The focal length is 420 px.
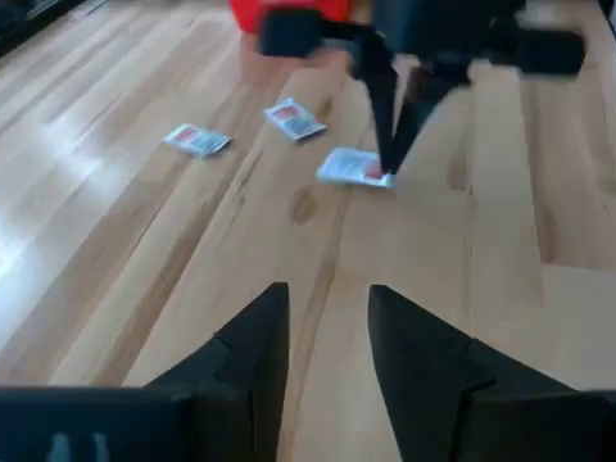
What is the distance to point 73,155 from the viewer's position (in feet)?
1.247

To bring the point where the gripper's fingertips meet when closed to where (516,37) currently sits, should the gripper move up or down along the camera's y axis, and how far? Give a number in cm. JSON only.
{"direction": "up", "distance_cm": 12.8}

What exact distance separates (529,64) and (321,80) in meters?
0.247

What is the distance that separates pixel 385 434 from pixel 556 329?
0.374 feet

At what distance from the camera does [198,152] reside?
371 millimetres

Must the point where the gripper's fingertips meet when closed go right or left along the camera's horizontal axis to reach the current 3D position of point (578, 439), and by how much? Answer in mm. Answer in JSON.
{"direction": "right", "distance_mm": 19}

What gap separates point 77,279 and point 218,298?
105mm

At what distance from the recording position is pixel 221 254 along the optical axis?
11.30 inches

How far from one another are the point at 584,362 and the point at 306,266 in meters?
0.164

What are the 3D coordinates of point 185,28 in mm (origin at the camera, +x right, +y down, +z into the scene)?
(-169, -278, 566)

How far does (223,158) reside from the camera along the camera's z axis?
14.26 inches

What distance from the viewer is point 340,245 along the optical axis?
0.939 feet

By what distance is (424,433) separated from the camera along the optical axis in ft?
0.242

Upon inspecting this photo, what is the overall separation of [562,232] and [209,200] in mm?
252

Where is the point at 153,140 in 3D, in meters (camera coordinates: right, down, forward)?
(-0.146, -0.085, 0.388)

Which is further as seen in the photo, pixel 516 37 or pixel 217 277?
pixel 217 277

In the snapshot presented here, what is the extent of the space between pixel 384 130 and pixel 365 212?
0.062m

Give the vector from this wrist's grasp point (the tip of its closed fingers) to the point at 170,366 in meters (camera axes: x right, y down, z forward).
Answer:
(-0.086, 0.057, 0.124)

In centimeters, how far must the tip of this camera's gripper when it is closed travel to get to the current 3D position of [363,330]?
13.9

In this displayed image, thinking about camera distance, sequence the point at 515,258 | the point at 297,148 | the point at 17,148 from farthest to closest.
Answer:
the point at 17,148
the point at 297,148
the point at 515,258

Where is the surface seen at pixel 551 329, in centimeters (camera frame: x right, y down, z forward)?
(13.5, 5.5, 23.3)

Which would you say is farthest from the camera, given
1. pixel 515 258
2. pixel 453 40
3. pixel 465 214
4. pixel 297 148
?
pixel 297 148

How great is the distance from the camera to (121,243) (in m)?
0.301

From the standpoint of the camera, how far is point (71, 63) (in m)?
0.516

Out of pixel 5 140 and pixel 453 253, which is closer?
pixel 453 253

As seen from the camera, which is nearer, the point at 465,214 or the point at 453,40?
the point at 453,40

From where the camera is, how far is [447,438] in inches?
2.59
